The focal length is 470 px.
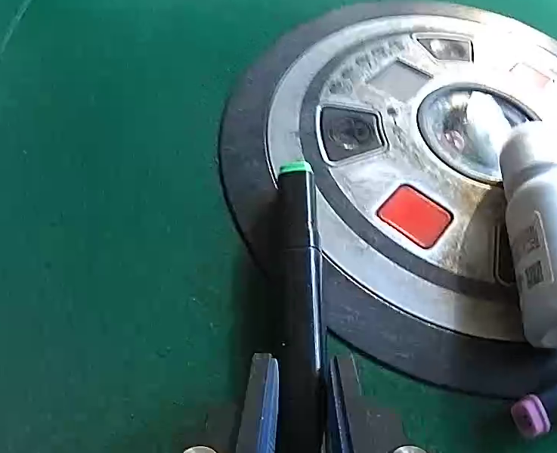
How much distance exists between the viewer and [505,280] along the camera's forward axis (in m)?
0.152

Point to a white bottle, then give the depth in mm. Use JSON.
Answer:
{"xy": [551, 234], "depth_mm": 127}

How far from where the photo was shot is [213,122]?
201 mm

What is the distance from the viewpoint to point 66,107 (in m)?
0.216

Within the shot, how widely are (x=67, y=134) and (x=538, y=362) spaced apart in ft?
0.719

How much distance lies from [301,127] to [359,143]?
0.084 feet

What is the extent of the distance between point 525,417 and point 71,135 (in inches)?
8.51

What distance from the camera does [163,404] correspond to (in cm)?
13.5

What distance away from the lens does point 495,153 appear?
0.184 m

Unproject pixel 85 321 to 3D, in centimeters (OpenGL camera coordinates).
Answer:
(-6.8, -3.2, -15.1)

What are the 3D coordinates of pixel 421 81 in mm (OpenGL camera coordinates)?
(68, 71, -211)

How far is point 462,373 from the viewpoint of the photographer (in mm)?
135

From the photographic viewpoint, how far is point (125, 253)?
6.52 inches

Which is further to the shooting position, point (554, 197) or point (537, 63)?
point (537, 63)

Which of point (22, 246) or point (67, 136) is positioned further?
point (67, 136)

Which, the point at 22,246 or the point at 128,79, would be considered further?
the point at 128,79

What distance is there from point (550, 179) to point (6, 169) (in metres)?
0.229

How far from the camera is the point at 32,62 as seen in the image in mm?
244
